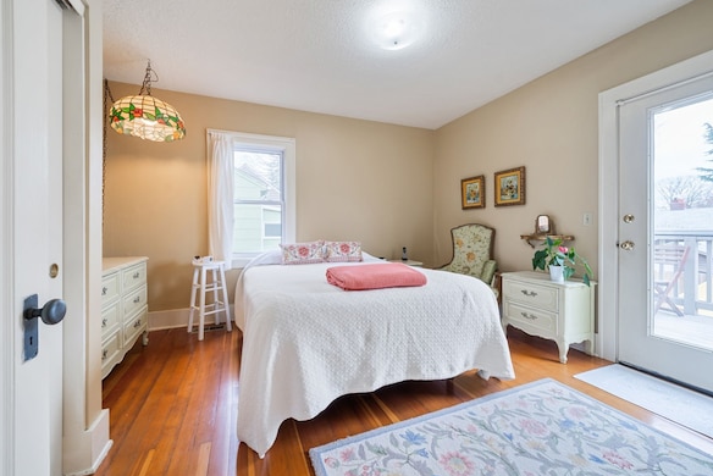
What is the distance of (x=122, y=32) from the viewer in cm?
203

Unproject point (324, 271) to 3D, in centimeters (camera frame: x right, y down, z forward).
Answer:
(-30, 30, 254)

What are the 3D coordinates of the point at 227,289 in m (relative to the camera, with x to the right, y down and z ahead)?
(-1.51, 0.59, 3.22)

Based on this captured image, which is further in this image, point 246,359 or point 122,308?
point 122,308

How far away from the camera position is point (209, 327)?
302 cm

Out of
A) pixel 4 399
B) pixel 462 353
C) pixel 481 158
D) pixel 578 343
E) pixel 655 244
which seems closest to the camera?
pixel 4 399

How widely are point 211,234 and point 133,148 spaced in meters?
1.18

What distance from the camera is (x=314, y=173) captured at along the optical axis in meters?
3.59

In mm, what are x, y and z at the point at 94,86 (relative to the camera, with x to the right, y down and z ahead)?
(-1209, -701, 1226)

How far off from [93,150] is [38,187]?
925 millimetres

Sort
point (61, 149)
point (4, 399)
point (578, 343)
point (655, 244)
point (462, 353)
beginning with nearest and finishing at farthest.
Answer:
point (4, 399) → point (61, 149) → point (462, 353) → point (655, 244) → point (578, 343)

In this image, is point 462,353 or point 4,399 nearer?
point 4,399

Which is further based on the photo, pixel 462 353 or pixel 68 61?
pixel 462 353

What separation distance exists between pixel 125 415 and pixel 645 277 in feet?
11.9

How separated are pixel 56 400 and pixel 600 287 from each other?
3.51 m

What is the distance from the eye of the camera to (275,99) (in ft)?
10.4

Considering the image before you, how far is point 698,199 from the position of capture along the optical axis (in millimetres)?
1998

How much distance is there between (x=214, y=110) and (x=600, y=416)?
411cm

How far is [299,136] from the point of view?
11.5 ft

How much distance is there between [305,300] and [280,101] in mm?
2677

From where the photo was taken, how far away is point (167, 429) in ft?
4.90

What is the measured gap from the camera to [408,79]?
112 inches

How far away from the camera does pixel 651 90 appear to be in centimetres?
214
